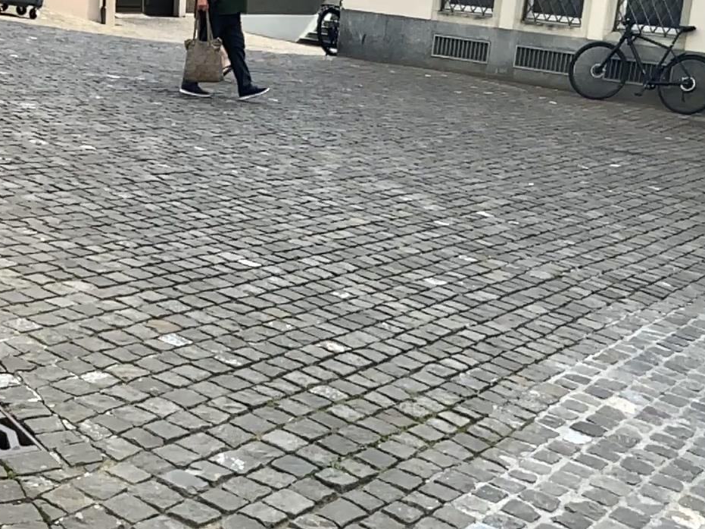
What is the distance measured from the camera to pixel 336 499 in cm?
315

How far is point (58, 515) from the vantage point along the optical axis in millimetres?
2777

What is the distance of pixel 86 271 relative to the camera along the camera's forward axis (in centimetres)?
472

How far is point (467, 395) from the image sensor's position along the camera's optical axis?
4131 mm

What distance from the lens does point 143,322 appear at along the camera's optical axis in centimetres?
426

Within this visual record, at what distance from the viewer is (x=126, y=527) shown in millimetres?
2784

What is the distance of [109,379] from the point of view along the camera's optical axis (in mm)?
3685

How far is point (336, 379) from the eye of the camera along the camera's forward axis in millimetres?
4060

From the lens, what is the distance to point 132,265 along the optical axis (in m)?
4.93

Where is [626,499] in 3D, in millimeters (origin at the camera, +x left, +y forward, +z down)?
(-780, 3548, 670)
